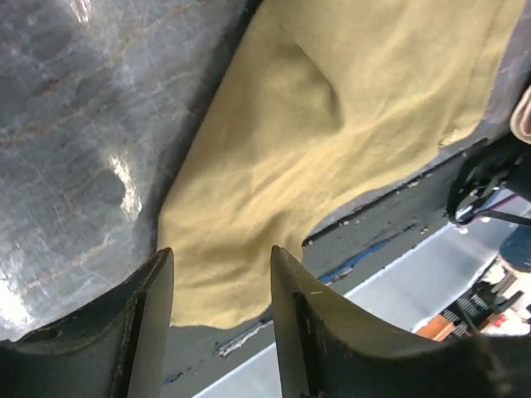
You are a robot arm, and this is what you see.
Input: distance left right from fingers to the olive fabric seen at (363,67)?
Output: Right by 4.7 centimetres.
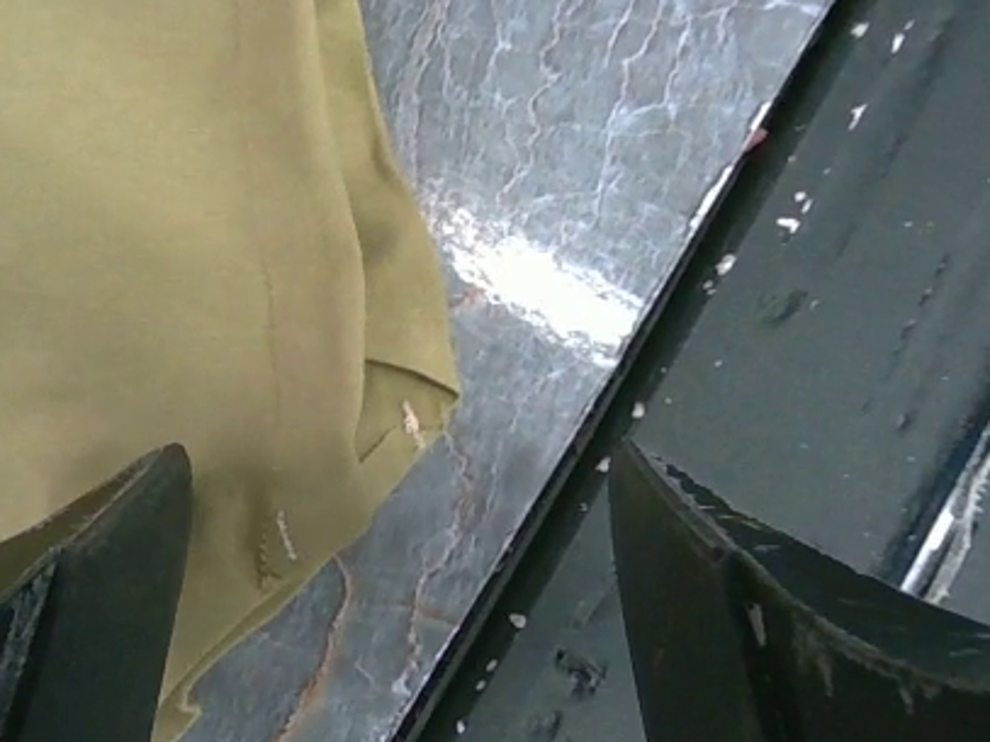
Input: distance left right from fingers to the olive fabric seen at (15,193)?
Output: Left by 6.4 centimetres.
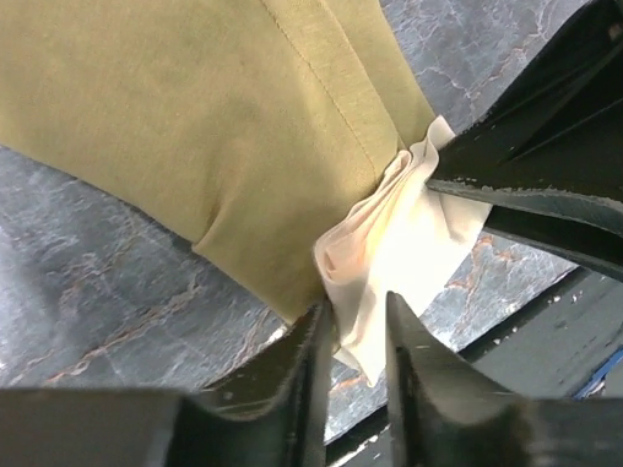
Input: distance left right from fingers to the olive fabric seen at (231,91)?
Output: Left by 3.5 centimetres.
